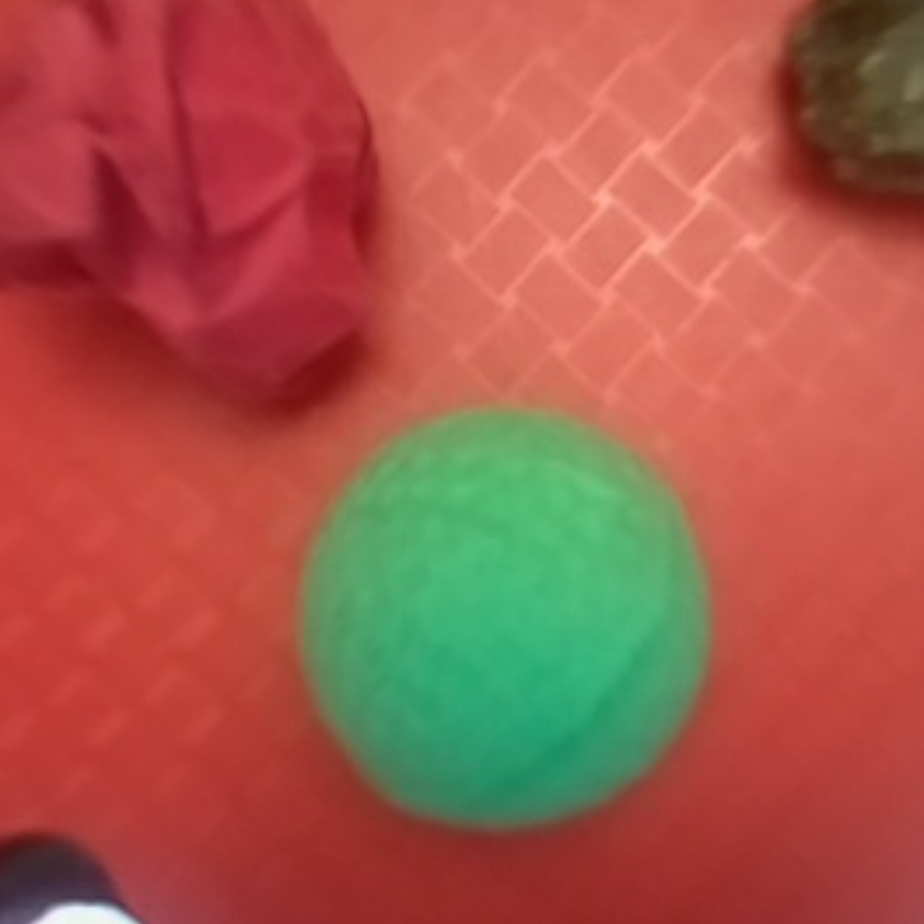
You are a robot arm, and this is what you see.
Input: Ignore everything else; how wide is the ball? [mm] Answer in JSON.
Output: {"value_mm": 37}
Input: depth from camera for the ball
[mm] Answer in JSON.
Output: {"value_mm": 98}
